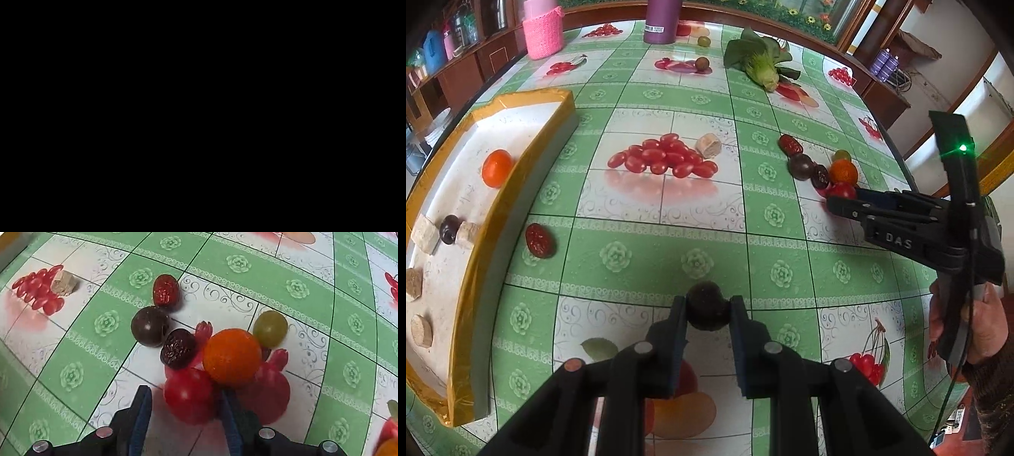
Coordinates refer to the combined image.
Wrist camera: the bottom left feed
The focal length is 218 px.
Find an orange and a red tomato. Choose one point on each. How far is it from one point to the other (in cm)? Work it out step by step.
Orange: pixel (232, 356), depth ≈ 11.5 cm
Red tomato: pixel (189, 395), depth ≈ 11.1 cm
Difference in the image plane ≈ 3.1 cm
Depth difference = 11.5 − 11.1 = 0.4 cm
Total distance = √(difference in the image plane² + depth difference²) = √(3.1² + 0.4²) = 3.1 cm
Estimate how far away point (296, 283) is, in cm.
17.3
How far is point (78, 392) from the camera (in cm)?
13.6
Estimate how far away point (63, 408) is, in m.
0.13
